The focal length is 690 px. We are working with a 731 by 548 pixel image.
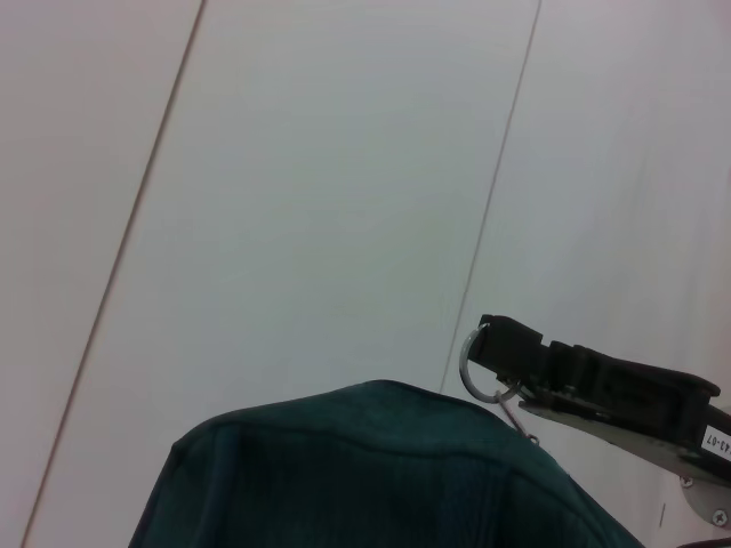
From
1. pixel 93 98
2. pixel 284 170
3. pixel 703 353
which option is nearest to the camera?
pixel 93 98

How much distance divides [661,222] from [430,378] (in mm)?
540

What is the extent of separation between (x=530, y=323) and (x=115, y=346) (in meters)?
0.49

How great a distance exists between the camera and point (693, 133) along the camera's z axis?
1075 mm

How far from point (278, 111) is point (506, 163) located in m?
0.30

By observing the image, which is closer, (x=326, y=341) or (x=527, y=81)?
(x=326, y=341)

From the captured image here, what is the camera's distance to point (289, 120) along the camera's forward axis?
1.717 feet

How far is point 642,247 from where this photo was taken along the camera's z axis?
0.99 meters

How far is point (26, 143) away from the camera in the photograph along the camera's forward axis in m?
0.40

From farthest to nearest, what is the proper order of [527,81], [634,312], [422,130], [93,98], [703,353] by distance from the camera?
[703,353]
[634,312]
[527,81]
[422,130]
[93,98]

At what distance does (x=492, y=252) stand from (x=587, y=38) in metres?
0.30

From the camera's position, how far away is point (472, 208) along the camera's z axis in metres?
0.69

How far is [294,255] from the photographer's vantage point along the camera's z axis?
1.772 ft

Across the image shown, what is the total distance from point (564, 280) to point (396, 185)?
0.32 metres

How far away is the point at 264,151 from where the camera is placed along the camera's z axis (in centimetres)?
51.1

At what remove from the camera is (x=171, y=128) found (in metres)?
0.46

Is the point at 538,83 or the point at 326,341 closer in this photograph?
the point at 326,341

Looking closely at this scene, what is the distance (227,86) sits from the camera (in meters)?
0.48

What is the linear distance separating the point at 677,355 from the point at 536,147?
55.1 cm

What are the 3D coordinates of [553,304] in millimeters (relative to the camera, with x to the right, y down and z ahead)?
(231, 32, 826)

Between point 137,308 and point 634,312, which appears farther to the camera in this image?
point 634,312

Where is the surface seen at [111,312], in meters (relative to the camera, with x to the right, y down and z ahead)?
(-0.157, 0.022, 0.444)

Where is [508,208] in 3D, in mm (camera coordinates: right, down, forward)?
(160, -73, 740)
